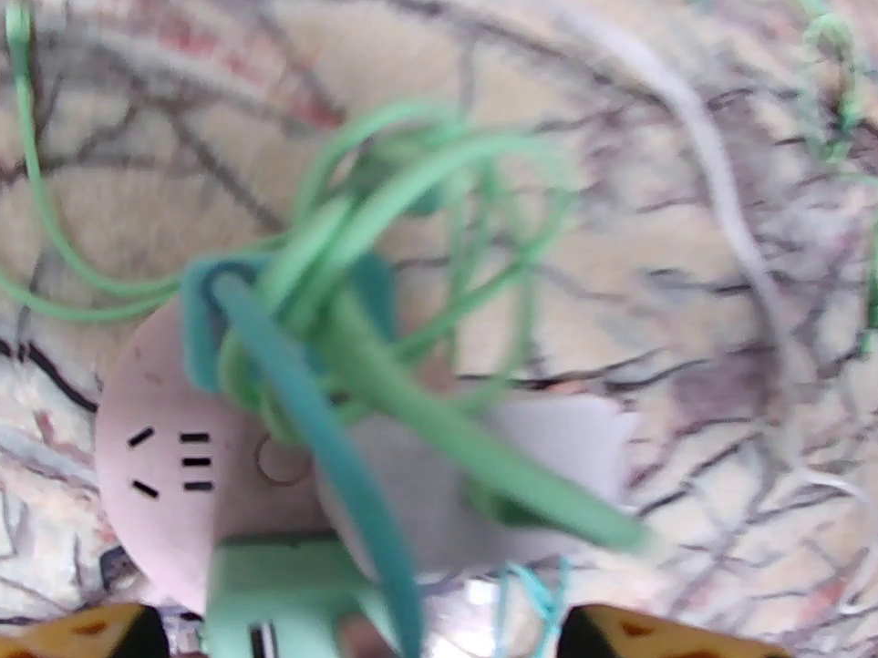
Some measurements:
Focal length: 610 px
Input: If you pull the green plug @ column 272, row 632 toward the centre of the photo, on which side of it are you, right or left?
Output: Right
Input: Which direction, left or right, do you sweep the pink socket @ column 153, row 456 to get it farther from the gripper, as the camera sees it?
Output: Left
